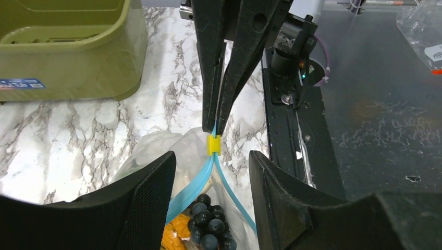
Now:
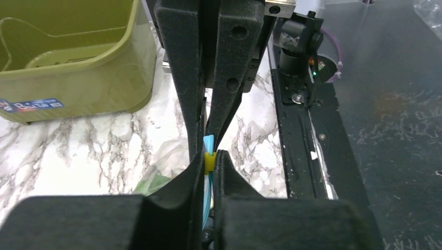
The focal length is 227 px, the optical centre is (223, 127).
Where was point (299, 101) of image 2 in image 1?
[288, 102]
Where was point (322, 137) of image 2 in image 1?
[308, 138]
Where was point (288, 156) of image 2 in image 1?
[274, 154]
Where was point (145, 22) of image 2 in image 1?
[138, 7]
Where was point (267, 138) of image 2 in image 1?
[255, 136]
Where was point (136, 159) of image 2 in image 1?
[121, 148]
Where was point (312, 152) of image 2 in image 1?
[297, 152]
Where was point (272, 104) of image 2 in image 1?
[262, 103]
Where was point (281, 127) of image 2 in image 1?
[269, 126]
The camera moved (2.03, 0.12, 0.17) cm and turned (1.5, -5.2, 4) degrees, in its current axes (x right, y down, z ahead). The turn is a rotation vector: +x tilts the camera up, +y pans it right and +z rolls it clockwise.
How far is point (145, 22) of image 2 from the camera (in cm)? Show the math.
Match in image 1: (138, 7)
Lens distortion: small
Without the rotation = (138, 7) rotated by (-1.5, 5.2, -4) degrees = (154, 23)
Shift in x = 154 - 145 = 9 px, too small to triangulate
Depth ~ 48.7 cm
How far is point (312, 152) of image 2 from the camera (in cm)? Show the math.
Match in image 1: (297, 152)
Lens distortion: small
Without the rotation = (297, 152) rotated by (-1.5, 5.2, -4) degrees = (323, 153)
Shift in x = 323 - 312 = 11 px
Pixels from centre = 323 - 223 = 100 px
Depth = (focal length * move right - pixels from centre * move ahead) / shift = (227 * 2.03 - 100 * 0.17) / 11 = (460.81 - 17) / 11 = 443.81 / 11 = 40.3 cm
